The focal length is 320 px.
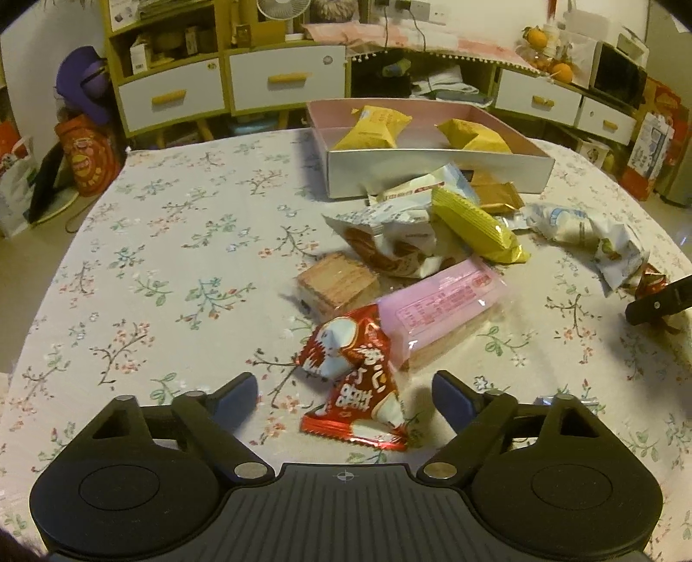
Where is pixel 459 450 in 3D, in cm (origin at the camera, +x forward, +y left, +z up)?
(6.7, -2.7, -3.6)

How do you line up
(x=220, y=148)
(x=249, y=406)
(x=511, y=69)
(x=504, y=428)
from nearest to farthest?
(x=504, y=428), (x=249, y=406), (x=220, y=148), (x=511, y=69)

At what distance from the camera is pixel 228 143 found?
1.256 feet

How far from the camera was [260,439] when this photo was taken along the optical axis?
0.146 metres

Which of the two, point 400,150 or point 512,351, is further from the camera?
point 400,150

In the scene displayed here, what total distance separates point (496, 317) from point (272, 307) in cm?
14.5

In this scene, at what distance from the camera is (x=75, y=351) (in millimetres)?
170

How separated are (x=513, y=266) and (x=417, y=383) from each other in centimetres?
12.8

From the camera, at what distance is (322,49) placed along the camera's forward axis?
0.776 m

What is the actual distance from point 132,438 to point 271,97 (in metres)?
1.077

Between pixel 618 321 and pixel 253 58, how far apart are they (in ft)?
3.504

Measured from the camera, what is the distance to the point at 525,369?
0.169 meters

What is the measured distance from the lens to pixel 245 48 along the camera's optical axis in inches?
28.79

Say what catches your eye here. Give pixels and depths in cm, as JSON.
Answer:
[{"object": "floral tablecloth", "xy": [173, 242], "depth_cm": 24.6}, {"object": "red packet", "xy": [355, 381], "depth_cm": 14.2}]

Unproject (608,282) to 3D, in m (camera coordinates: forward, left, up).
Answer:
(0.211, -0.225, 0.014)

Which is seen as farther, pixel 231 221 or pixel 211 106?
pixel 211 106

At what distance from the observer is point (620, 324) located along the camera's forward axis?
0.614 feet

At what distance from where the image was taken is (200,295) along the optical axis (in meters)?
0.208
